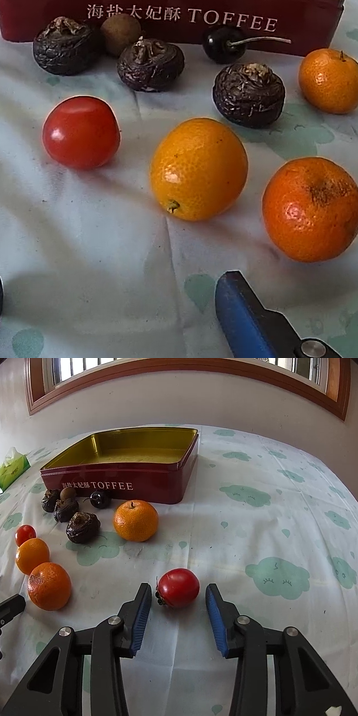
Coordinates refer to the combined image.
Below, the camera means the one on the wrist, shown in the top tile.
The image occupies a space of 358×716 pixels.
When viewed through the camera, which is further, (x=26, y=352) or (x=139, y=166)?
(x=139, y=166)

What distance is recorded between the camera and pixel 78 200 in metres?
0.139

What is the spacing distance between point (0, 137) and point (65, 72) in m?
0.053

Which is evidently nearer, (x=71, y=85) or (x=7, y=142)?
(x=7, y=142)

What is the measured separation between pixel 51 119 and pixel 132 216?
50 mm

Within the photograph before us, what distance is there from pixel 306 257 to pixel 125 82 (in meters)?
0.121

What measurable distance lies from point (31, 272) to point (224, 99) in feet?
0.387

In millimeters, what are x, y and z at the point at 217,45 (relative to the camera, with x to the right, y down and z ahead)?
(25, -77, 200)

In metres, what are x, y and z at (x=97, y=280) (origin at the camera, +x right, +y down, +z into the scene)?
(-0.028, 0.036, 0.121)

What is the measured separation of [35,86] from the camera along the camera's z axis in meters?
0.177

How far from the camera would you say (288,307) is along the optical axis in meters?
0.128

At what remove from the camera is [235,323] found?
10.3 cm

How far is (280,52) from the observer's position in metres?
0.237

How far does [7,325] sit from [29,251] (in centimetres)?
2.9

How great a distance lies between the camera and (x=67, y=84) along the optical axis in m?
0.182

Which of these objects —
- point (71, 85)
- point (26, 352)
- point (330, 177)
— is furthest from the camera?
point (71, 85)

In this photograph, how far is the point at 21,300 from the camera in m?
0.111

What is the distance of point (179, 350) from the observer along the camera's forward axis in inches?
4.40

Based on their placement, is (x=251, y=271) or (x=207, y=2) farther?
(x=207, y=2)

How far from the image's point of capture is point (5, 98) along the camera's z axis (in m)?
0.168

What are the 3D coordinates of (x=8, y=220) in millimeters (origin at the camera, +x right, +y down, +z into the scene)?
(-65, 16, 128)

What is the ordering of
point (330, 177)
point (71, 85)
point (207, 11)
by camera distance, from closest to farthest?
point (330, 177)
point (71, 85)
point (207, 11)
